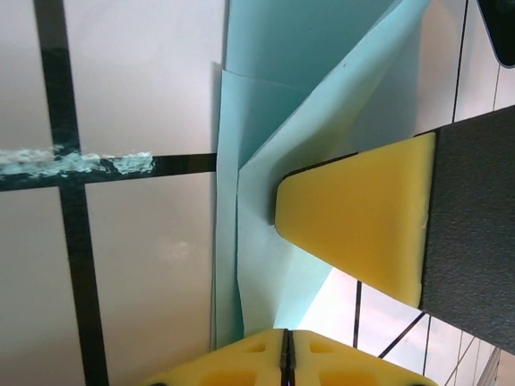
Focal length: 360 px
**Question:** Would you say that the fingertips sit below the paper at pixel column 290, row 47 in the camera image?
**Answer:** Yes.

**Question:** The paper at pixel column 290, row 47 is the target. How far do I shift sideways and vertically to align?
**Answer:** Shift 0.0 centimetres right and 7.1 centimetres up.

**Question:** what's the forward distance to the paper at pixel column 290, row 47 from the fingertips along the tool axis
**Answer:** 3.2 centimetres forward.

